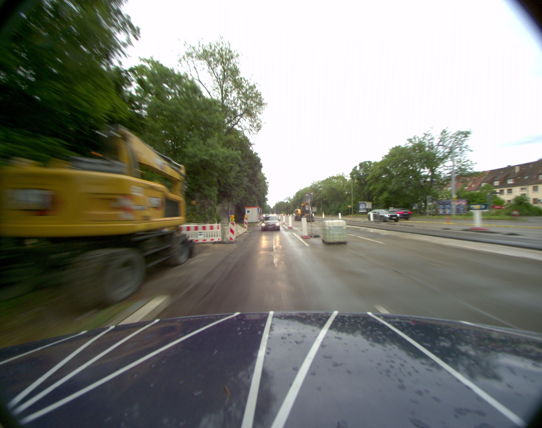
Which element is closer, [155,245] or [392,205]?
[155,245]

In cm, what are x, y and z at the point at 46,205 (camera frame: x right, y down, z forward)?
(-385, -18, 325)

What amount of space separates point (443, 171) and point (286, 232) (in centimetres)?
3530

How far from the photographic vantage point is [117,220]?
3.72 metres

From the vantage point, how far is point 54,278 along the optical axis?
3523 millimetres

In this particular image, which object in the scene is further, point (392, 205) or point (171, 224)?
point (392, 205)

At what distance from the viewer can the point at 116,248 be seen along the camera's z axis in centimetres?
442

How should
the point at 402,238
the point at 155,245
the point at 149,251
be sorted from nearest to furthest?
the point at 149,251 → the point at 155,245 → the point at 402,238

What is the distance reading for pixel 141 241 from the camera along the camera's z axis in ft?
15.8

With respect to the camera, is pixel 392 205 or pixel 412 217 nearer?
pixel 412 217

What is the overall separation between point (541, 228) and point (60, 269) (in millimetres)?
25226

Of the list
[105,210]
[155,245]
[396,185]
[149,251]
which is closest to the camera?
[105,210]

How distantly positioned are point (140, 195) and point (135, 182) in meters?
1.39

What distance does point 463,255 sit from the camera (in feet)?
22.4

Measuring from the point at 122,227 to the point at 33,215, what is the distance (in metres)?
1.23

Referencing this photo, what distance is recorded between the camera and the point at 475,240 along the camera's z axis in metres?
9.55

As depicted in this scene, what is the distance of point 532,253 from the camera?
668cm

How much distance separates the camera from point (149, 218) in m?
4.61

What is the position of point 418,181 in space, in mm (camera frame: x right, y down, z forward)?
(27308, -6496, 35533)

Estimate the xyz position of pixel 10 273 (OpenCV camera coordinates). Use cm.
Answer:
(-452, 99, 329)

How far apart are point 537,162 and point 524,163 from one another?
2662 millimetres

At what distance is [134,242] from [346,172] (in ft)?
230

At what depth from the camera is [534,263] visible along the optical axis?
18.8ft
